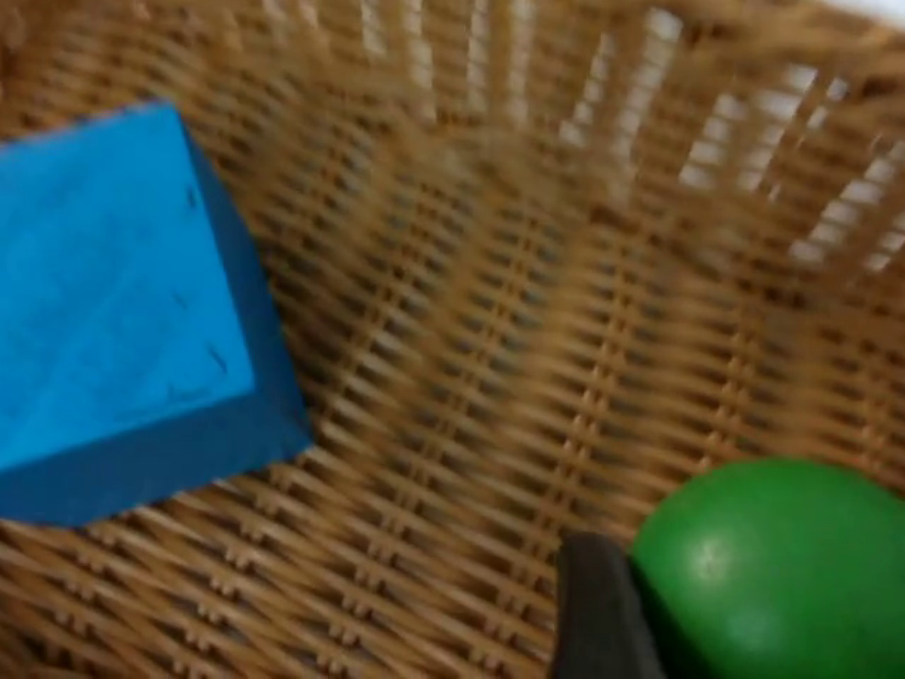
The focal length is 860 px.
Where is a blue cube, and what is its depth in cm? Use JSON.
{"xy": [149, 388], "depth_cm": 11.2}
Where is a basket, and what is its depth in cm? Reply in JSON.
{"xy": [580, 241], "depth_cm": 17.3}
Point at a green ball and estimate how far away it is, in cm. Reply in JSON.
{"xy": [771, 562], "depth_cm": 9.9}
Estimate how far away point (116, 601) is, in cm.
15.6
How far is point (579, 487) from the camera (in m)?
0.158
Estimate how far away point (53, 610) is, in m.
0.157
